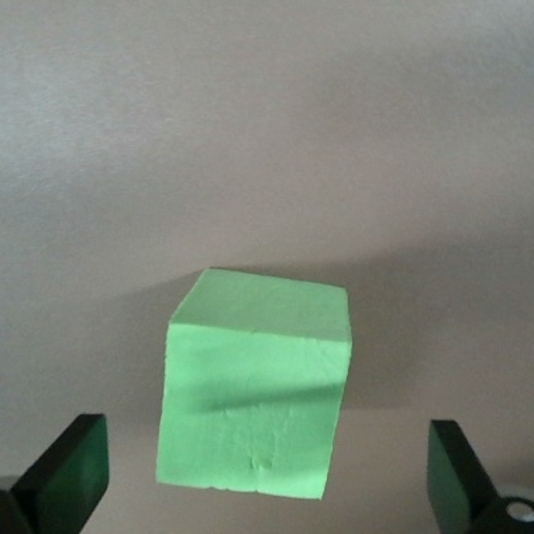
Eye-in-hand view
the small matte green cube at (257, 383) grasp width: 5.9 centimetres
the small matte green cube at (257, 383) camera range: 17.9 centimetres
